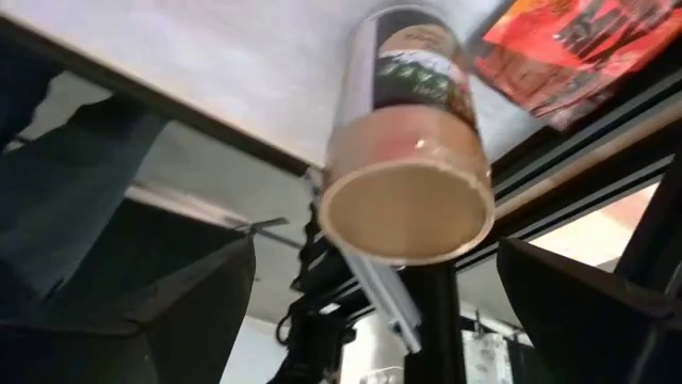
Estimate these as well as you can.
**Let me check the distance from the jar seen at (409,144) to the packet seen at (570,45). I need it in centimeters. Roughly is fine.**
13 cm

**Let me check the distance from point (335,346) to point (192,278). I need it in centimeters. Roughly is fine.**
41 cm

**Let me check the distance from point (596,294) to point (501,186). I need it in centimeters. Roughly is fine.**
18 cm

**Let me check the distance from point (245,358) to point (660,79). I need it in centimeters. Roughly is fine.**
223 cm

**Need depth of the jar seen at (409,144) from the camera. I need it in centimeters. Roughly is fine.**
10 cm

**Depth-wise, how much farther is the packet seen at (570,45) than point (596,294)? I need it in centimeters. Roughly is fine.**
10 cm

**Camera distance of point (610,143)? I need it in centimeters. Roughly is fine.**
21 cm

